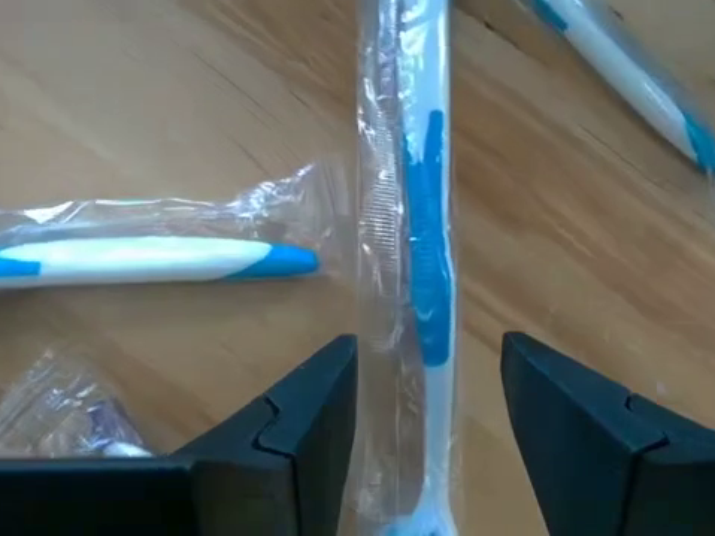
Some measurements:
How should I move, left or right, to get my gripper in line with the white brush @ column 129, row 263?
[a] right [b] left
[b]
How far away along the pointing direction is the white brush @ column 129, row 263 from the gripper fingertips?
0.006m
